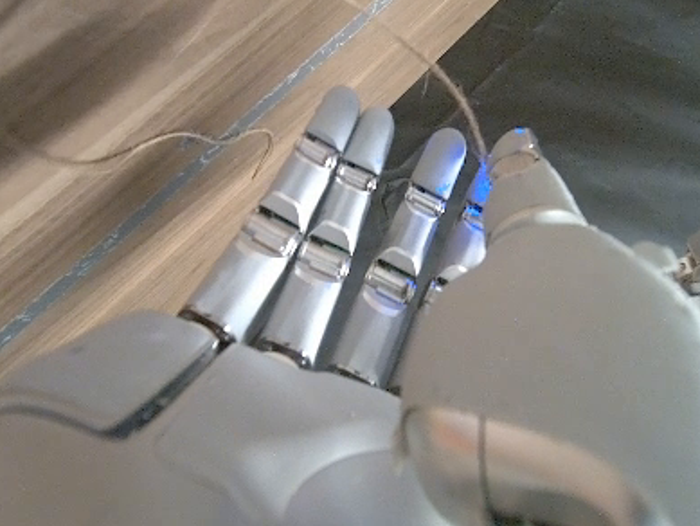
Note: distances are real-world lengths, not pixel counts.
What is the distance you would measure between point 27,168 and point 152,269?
0.594 feet

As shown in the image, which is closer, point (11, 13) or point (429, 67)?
point (11, 13)

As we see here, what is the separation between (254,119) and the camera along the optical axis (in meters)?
0.311

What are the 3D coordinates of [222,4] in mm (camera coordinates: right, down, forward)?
(-62, -116, 203)

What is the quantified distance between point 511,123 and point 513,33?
6.70 inches

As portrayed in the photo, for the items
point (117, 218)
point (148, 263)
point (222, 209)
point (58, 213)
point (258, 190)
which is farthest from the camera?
point (258, 190)

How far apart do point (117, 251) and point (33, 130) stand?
13.1 centimetres

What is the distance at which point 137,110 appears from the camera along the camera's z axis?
208mm

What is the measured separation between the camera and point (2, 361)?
27.4 cm

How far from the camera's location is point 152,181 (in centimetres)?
26.2

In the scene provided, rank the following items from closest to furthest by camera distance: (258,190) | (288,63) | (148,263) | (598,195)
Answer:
1. (288,63)
2. (148,263)
3. (258,190)
4. (598,195)

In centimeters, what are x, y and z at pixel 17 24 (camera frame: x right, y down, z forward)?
(-10.8, -7.1, 13.9)

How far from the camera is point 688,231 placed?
62.8 centimetres

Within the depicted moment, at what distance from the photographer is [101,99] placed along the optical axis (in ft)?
0.614

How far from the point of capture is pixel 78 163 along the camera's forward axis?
0.665 ft

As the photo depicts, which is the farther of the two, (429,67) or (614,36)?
(614,36)

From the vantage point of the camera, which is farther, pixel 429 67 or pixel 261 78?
pixel 429 67

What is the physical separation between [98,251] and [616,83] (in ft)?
2.638

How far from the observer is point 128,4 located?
16.5cm

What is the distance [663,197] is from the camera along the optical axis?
638 mm

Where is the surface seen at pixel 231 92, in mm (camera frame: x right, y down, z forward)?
(-75, -99, 262)

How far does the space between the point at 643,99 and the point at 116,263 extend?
2.696 ft

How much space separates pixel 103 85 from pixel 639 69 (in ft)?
2.764
